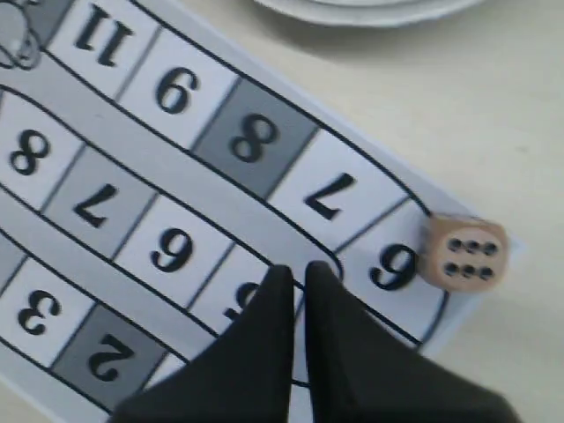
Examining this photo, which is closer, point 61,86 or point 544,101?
point 544,101

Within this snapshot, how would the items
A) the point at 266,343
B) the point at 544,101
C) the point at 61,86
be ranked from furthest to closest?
1. the point at 61,86
2. the point at 544,101
3. the point at 266,343

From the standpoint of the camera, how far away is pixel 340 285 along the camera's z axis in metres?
0.10

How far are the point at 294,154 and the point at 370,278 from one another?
0.07 metres

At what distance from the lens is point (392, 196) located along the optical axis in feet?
0.66

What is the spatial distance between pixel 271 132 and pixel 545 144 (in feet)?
0.40

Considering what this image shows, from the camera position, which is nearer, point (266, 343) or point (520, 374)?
point (266, 343)

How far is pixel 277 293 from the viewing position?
95mm

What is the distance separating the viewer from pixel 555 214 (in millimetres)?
194

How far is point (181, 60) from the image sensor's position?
211 millimetres

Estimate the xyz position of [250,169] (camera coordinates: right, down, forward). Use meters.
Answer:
(-0.015, -0.012, 0.210)

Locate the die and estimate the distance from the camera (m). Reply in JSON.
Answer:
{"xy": [463, 252], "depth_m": 0.171}

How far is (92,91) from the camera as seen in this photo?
0.714 feet

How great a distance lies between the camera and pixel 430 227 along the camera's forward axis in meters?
0.18

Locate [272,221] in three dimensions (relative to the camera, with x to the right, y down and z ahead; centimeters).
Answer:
(-0.4, 1.3, 21.1)

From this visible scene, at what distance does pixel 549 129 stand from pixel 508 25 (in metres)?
0.05

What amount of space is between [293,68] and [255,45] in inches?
0.85

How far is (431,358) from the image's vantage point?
206 mm
